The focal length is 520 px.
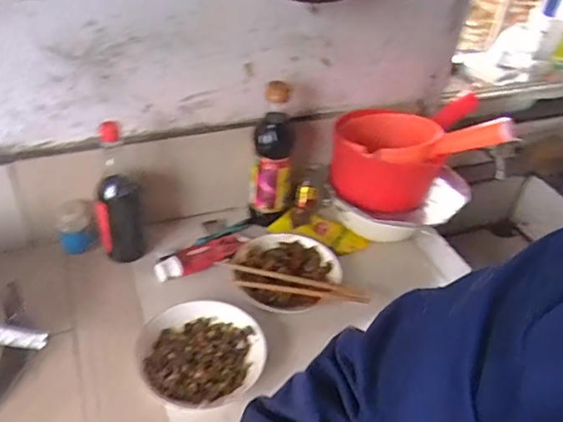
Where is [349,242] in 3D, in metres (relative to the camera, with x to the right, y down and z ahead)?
(0.125, 0.059, 0.960)

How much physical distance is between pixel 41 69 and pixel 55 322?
1.191ft

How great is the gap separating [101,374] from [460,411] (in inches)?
20.70

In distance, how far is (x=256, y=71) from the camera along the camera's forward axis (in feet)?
2.801

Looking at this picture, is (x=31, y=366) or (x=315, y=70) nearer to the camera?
(x=31, y=366)

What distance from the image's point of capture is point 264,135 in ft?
2.791

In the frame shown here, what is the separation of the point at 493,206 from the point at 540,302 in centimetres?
115.0

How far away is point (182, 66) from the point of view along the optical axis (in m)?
0.802

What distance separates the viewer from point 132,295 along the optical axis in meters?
0.805

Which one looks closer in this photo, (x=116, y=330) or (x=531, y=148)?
(x=116, y=330)

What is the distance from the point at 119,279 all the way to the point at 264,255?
0.777ft

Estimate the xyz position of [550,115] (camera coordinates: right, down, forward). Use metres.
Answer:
(0.646, -0.231, 1.275)

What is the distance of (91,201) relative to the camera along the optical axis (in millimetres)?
828

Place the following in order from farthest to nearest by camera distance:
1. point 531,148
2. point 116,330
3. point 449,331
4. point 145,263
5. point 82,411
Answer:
point 531,148
point 145,263
point 116,330
point 82,411
point 449,331

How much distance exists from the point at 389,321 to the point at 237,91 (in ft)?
1.913

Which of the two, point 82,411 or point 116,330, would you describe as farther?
point 116,330

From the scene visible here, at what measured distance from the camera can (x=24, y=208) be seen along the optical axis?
2.634ft

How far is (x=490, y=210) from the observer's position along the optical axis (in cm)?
131.5

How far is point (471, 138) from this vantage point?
0.847 m

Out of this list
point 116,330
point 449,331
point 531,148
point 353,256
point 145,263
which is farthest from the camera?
point 531,148

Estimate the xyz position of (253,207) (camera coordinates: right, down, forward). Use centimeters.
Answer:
(-5.2, -0.7, 95.2)

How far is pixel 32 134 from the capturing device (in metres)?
0.773

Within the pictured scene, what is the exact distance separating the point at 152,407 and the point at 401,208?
55.6 centimetres
